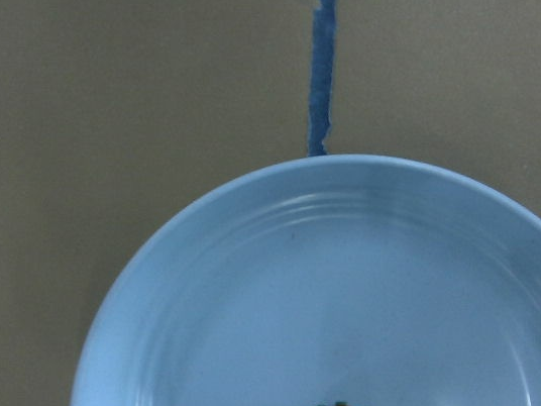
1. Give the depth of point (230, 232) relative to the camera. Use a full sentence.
The distance between the lens and point (230, 232) is 17.5 centimeters.
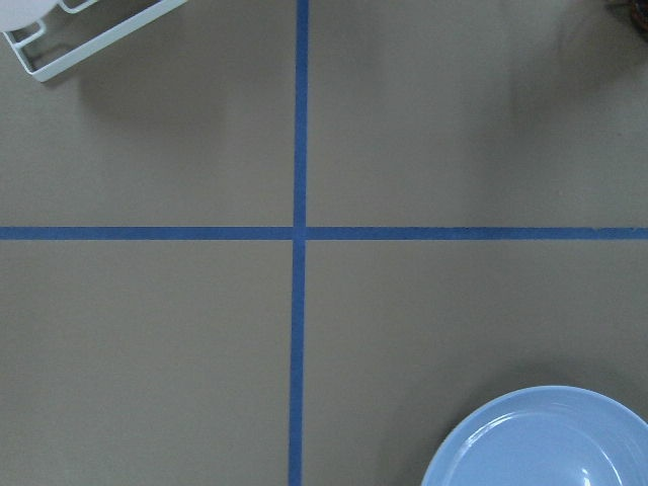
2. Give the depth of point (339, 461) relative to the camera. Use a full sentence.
The distance between the lens and point (339, 461) is 35.2 centimeters.
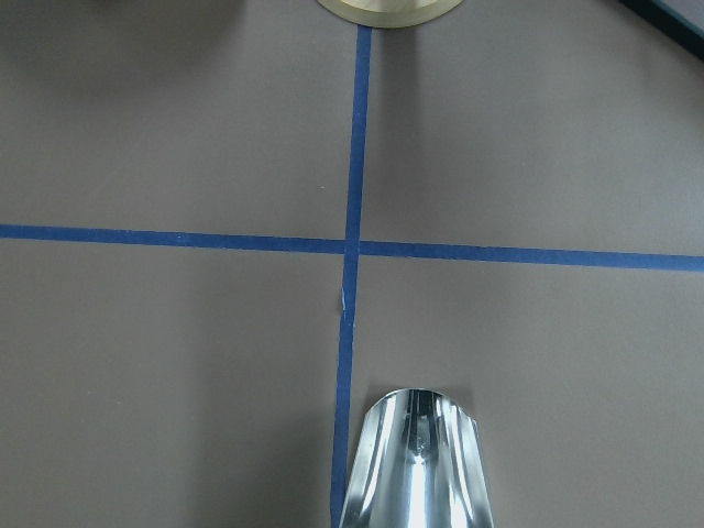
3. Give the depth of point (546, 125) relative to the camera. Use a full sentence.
The distance between the lens and point (546, 125) is 35.3 centimeters.
